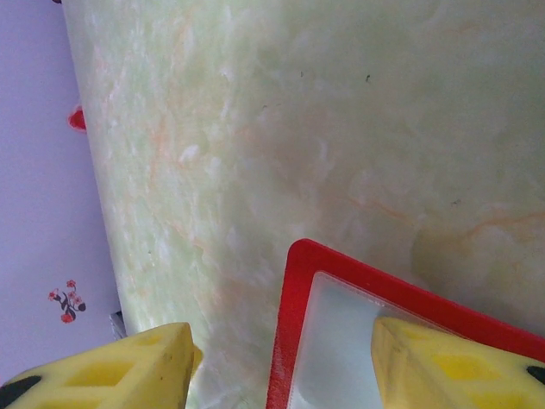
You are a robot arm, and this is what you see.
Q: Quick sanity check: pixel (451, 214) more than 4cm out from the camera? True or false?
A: true
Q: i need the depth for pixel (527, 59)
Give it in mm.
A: around 69mm
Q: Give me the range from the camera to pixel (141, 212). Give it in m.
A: around 0.307m
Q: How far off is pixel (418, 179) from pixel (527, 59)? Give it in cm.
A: around 3.6cm
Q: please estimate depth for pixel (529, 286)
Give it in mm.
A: around 77mm
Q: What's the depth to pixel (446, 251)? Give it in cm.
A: around 9.1cm
